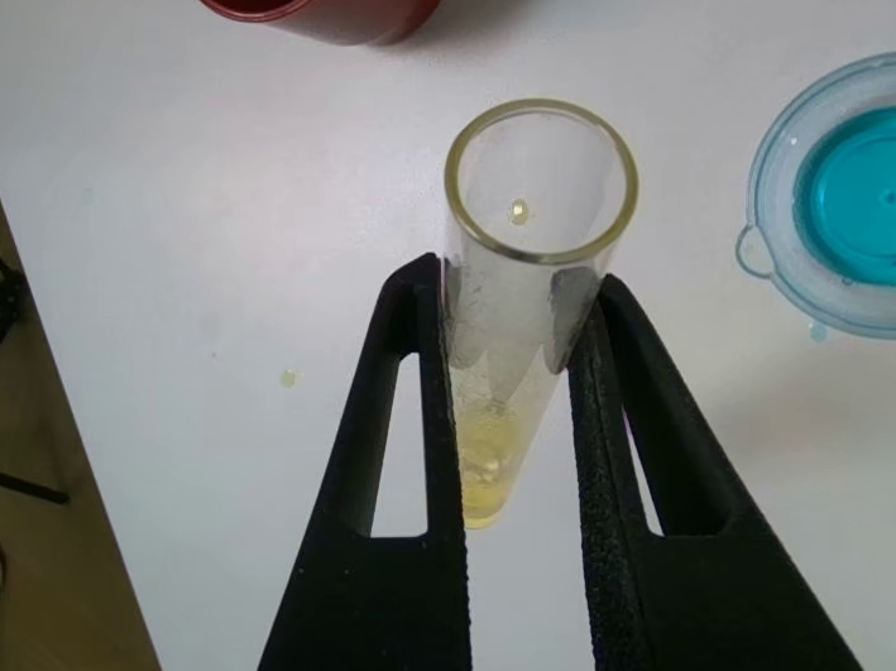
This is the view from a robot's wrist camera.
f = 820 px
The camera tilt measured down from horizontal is 65°.
